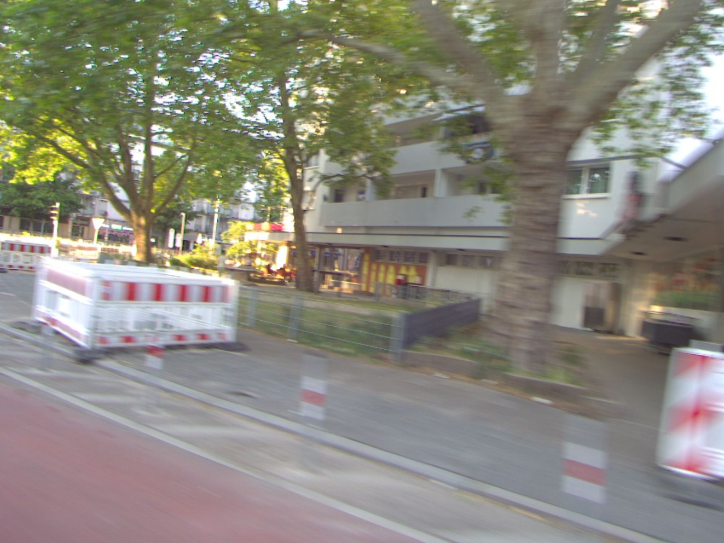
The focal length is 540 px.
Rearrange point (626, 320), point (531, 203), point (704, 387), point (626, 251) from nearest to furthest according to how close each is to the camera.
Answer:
point (704, 387), point (531, 203), point (626, 251), point (626, 320)

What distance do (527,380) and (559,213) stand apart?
2283 millimetres

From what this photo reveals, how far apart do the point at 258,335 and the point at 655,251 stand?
11.8 m

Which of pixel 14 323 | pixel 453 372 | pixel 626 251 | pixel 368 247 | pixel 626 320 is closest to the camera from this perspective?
pixel 453 372

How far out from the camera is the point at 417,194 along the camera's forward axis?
3052 cm

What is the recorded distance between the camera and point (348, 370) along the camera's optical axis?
7861mm

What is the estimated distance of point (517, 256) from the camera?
7812mm

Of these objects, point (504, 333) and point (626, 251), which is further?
point (626, 251)

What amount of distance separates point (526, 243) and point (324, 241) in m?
24.4

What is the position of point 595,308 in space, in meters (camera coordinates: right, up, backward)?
(8.45, -1.28, -19.42)

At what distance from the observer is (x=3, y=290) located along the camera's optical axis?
12.8 meters

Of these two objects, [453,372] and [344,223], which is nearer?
[453,372]

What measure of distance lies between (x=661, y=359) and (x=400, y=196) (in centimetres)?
2085

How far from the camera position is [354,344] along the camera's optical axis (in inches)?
380

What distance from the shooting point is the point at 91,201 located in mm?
71169

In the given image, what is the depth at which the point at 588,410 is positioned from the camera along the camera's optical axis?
22.7 ft

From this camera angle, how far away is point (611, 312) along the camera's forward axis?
63.8 ft

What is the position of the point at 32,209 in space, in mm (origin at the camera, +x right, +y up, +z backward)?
(-36832, 6679, -60848)

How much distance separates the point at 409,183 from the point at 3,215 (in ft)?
188

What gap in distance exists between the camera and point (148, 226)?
28326 millimetres

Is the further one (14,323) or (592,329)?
(592,329)

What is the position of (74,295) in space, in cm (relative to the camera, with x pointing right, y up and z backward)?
(-406, -32, -765)

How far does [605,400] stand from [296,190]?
21.6m
